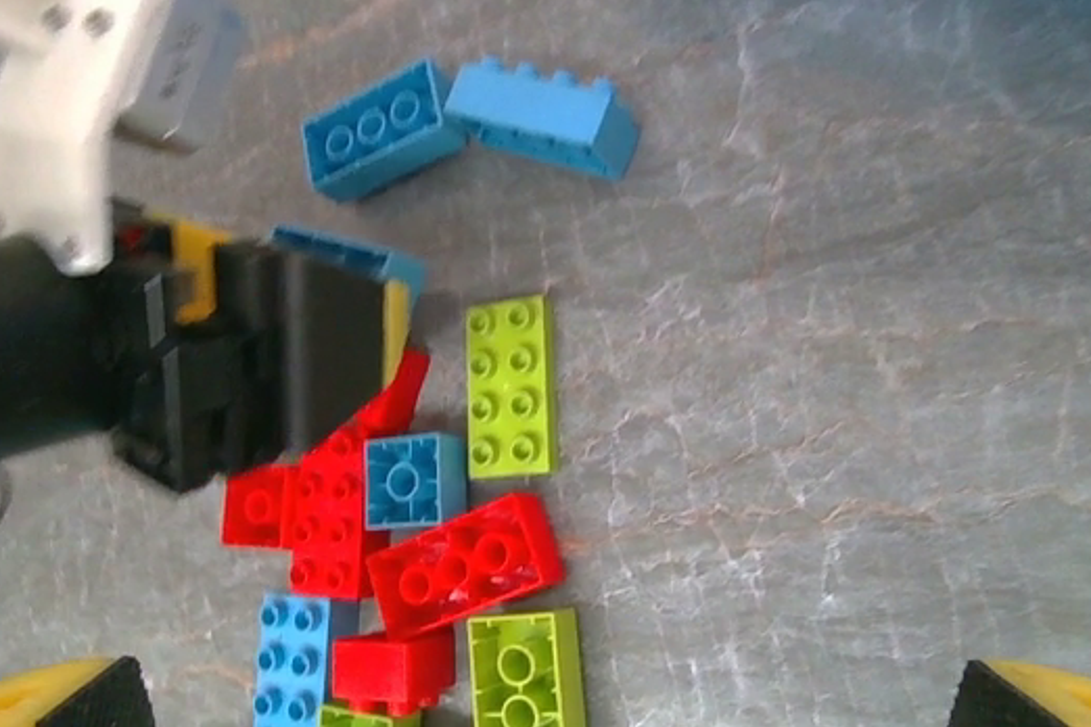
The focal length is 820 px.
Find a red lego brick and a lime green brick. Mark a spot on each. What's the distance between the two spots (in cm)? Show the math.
Red lego brick: at (492, 554), depth: about 27.8 cm
Lime green brick: at (529, 719), depth: about 26.6 cm
Difference across the image: about 5.3 cm
Depth difference = 27.8 - 26.6 = 1.2 cm
Distance = sqrt(difference across the image^2 + depth difference^2) = sqrt(5.3^2 + 1.2^2) = 5.4 cm
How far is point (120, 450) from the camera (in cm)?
22.2
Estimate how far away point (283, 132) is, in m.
0.374
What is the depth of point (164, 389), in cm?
20.6
